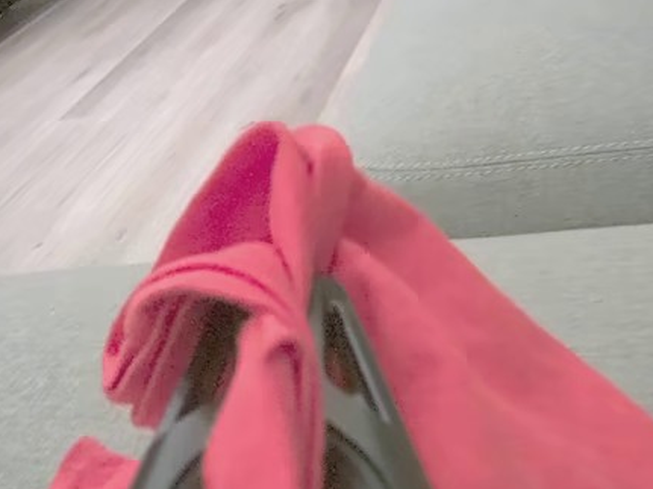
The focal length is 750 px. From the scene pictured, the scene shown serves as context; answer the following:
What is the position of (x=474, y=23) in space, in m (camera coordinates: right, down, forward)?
(0.112, -0.169, 0.577)

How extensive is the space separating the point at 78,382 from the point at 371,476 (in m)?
0.279

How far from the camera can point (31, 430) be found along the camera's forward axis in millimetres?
304

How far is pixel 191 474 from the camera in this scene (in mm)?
75

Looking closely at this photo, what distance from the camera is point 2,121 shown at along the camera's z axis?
6.069 feet

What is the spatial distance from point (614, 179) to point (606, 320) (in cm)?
19.1

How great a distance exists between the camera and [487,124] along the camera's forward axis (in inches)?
19.06

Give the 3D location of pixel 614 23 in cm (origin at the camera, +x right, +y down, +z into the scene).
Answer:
(19.1, -14.8, 50.9)

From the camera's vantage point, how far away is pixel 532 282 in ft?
1.026

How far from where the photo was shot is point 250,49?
5.802 ft

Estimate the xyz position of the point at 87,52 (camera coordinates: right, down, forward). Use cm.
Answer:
(-70.4, -56.7, 214.5)

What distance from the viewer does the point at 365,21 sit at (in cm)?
170.7

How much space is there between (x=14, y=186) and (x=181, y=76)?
47.9cm

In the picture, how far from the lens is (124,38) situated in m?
2.139

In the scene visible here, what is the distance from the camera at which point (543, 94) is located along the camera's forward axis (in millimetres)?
484
